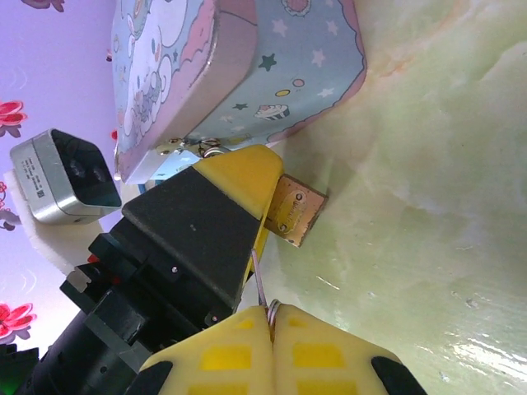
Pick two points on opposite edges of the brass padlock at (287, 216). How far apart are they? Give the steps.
True size ≈ 2.9 cm
Edges: (278, 234), (306, 185)
Size in the image = √((306 - 278)² + (234 - 185)²) = 56 px
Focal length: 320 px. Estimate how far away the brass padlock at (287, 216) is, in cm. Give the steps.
Depth = focal length × true size / size in the image = 320 × 2.9 / 56 = 16.6 cm
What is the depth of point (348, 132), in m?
0.151
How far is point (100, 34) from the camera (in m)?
0.700
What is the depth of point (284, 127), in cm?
17.3
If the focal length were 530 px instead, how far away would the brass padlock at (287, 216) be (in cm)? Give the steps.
Depth = focal length × true size / size in the image = 530 × 2.9 / 56 = 27.4 cm
